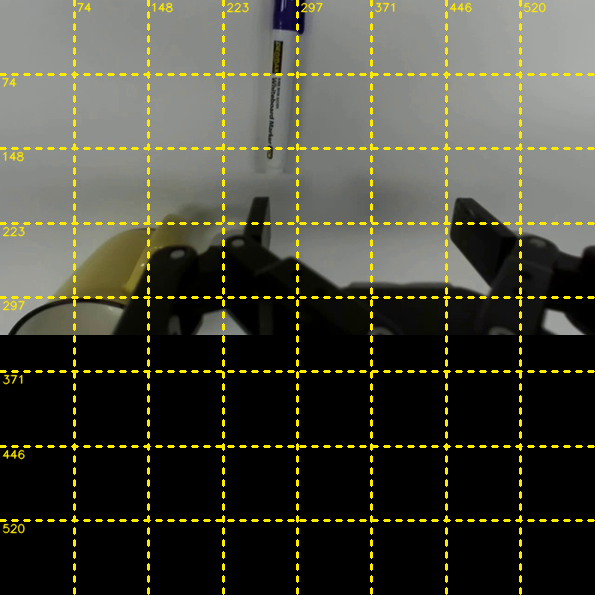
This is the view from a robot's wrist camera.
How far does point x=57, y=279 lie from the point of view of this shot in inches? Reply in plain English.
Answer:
Maybe 10.5 in.
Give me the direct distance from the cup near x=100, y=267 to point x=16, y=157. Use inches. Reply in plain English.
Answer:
Around 4.1 in, point to point.
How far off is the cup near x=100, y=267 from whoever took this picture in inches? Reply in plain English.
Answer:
Around 8.1 in.
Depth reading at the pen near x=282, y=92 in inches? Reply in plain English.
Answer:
8.6 in, roughly.
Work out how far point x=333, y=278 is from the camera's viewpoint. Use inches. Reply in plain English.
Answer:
Around 11.2 in.
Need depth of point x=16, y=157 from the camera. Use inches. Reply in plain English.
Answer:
It's 9.2 in away.
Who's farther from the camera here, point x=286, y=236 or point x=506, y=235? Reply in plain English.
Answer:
Point x=286, y=236 is further.
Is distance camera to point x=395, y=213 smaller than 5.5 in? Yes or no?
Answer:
No
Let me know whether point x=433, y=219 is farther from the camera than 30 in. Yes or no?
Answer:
No
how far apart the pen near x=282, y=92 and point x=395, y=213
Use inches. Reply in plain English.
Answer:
About 5.1 in.
